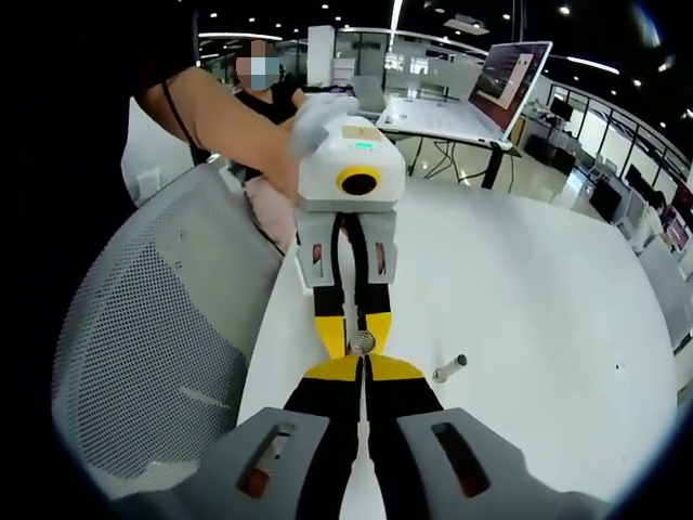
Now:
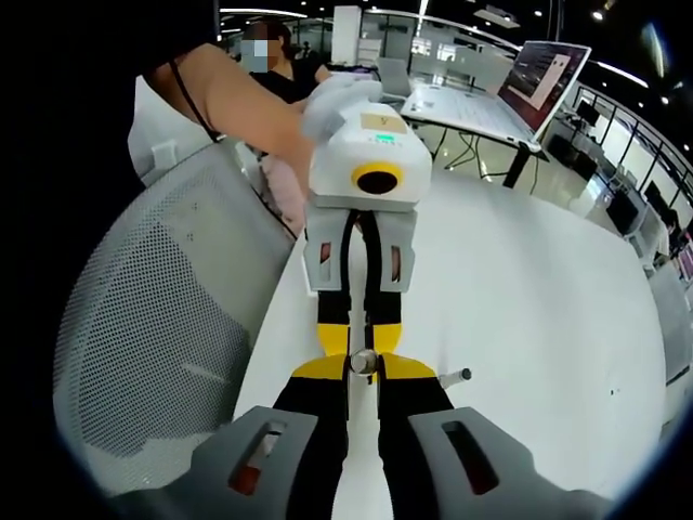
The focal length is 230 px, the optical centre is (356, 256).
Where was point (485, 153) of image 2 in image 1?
[462, 160]
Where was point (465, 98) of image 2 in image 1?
[437, 107]
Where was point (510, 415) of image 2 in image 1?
[515, 403]
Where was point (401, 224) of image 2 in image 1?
[382, 223]
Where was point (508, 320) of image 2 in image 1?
[499, 312]
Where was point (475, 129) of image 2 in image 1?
[447, 135]
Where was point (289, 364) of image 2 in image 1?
[288, 375]
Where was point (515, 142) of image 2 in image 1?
[487, 142]
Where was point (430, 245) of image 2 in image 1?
[414, 250]
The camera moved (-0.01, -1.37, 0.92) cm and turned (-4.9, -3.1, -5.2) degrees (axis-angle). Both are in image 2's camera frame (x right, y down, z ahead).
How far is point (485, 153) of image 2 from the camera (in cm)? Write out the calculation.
Match in image 1: (462, 160)
Lens distortion: too large to triangulate
Depth by eye ≈ 209.4 cm
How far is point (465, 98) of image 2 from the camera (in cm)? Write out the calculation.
Match in image 1: (437, 107)
Lens distortion: too large to triangulate
Depth by eye ≈ 42.0 cm
